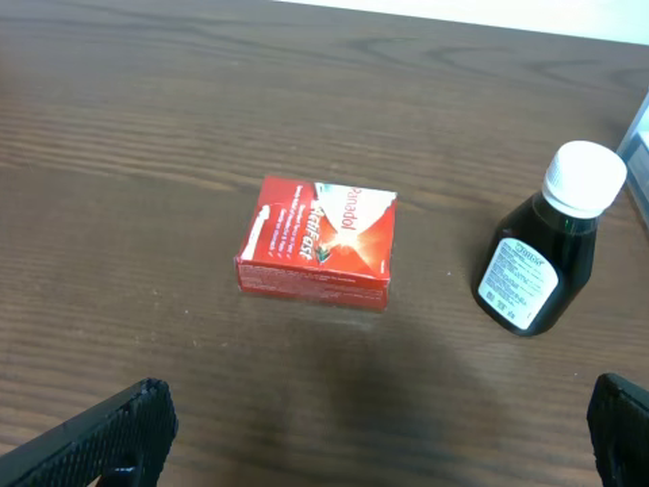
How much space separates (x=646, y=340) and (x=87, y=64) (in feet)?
1.679

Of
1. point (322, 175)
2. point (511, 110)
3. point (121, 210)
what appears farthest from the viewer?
point (511, 110)

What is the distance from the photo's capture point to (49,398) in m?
0.225

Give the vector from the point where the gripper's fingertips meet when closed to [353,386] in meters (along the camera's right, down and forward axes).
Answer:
(0.006, 0.040, 0.132)

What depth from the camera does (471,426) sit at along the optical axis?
8.33 inches

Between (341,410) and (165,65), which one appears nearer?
(341,410)

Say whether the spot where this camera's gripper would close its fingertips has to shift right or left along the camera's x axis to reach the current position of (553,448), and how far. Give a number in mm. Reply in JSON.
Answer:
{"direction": "right", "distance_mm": 103}

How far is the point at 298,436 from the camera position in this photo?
0.692 feet

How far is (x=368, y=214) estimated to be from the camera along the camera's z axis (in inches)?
10.38

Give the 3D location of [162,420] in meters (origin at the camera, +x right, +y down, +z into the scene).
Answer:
(-0.036, 0.039, 0.102)

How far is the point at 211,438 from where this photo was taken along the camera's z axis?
8.30 inches

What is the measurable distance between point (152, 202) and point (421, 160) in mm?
203

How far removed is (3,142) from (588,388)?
43.4 cm

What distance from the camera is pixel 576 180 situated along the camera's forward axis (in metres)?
0.173

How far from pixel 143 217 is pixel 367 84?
244mm

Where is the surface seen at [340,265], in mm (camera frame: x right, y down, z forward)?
(9, 12, 241)

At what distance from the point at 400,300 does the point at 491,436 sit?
88 mm

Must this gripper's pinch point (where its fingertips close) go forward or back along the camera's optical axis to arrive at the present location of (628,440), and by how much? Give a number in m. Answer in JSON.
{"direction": "back", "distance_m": 0.024}

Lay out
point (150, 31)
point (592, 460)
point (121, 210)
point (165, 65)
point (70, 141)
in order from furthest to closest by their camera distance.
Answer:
point (150, 31) → point (165, 65) → point (70, 141) → point (121, 210) → point (592, 460)

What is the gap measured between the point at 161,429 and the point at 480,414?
6.64 inches

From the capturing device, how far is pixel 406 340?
24.4 cm

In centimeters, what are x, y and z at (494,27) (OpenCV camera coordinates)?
(21.2, -27.0, 52.7)

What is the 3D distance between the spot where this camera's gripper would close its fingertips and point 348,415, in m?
0.132

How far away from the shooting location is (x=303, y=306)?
25.9cm

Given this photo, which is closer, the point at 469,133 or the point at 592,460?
the point at 592,460

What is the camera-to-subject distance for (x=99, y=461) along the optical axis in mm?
82
